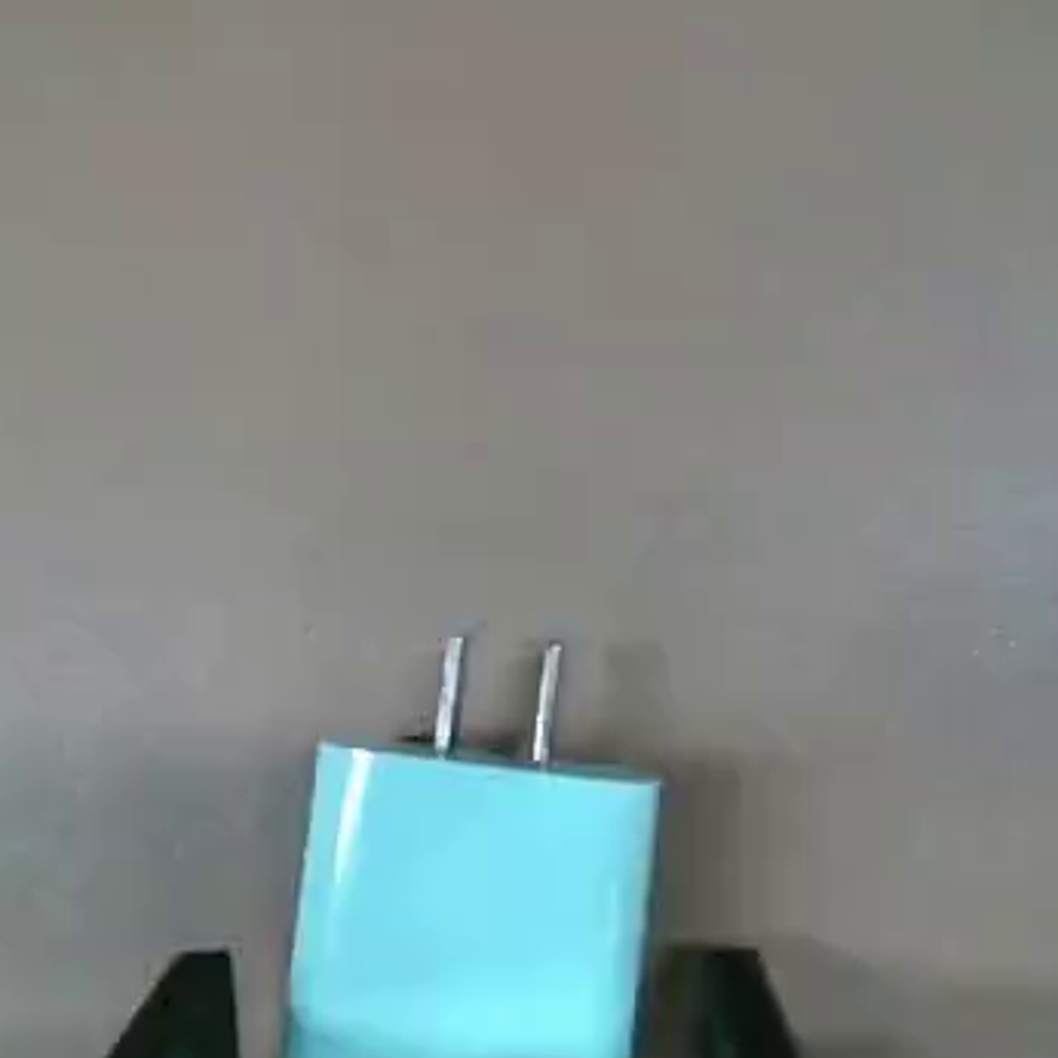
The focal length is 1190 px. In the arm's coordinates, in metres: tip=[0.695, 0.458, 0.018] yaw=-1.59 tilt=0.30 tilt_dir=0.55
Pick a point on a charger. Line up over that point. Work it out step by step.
Charger: pixel (470, 952)
Where the gripper would land: (475, 985)
Error right in the picture ≈ 0.004 m
Error up in the picture ≈ 0.007 m
Picture right, in the arm's axes = (cos(yaw), sin(yaw)) = (cos(-1.59), sin(-1.59)) = (-0.019, -1.000)
Picture up, in the arm's axes = (-sin(yaw), cos(yaw)) = (1.000, -0.019)
Move = error right * picture right + error up * picture up = 0.004 * (-0.019, -1.000) + 0.007 * (1.000, -0.019) = (0.007, -0.004) m
New position = tip + move = (0.695, 0.458) + (0.007, -0.004) = (0.702, 0.454) m
Distance to move = sqrt(0.007^2 + (-0.004)^2) = 0.008 m
Lined up before the move (within 0.02 m)? 0.008 < 0.02, so yes
